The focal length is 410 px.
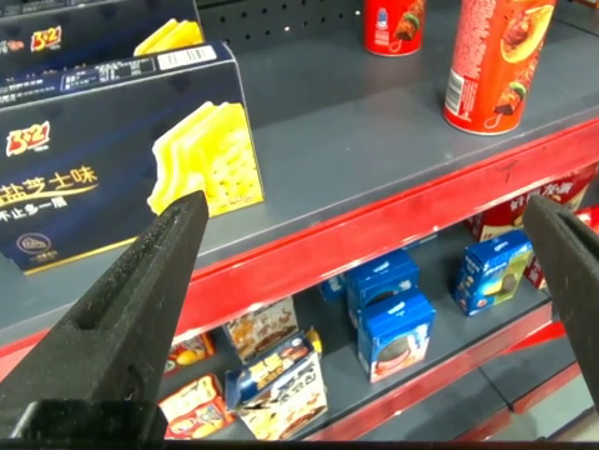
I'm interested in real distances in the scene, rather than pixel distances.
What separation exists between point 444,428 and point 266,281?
70.6 cm

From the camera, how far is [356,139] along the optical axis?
13.38 inches

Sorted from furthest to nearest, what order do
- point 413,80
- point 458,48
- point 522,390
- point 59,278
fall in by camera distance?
1. point 522,390
2. point 413,80
3. point 458,48
4. point 59,278

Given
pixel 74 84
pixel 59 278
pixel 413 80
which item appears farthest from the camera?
pixel 413 80

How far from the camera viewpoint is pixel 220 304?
270 mm

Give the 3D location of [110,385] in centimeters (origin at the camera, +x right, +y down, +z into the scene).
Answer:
(-3.3, 2.8, 7.5)

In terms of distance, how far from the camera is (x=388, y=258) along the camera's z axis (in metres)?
0.578

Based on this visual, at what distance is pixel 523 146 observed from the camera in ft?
1.080

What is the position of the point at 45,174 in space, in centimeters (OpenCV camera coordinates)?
(-13.3, -2.7, 22.6)

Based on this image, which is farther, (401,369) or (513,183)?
(401,369)

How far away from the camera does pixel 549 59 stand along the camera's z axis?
0.410 m

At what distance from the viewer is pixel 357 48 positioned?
467 mm

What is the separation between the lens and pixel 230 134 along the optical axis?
24.3 centimetres

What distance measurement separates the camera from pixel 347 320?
0.647 metres

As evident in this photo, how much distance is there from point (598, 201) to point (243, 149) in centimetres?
86.0

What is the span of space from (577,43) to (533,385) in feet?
2.328

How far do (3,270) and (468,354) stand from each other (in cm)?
59.2

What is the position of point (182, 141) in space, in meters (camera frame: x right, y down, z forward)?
(-0.065, -0.047, 0.237)

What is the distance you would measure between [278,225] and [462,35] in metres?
0.200

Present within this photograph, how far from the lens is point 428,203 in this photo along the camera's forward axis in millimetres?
308

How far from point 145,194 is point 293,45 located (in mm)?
309

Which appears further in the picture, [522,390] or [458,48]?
[522,390]
